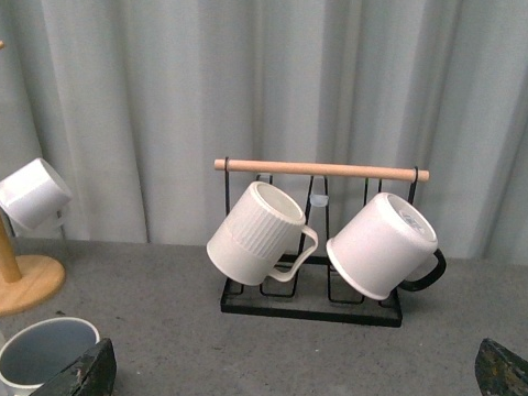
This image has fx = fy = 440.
**Question:** left shift needed to align gripper with the dark handle?
**Answer:** Nope.

**Question:** Find the distance between the dark handle and the camera. Give it in centimetres.
**Answer:** 50.7

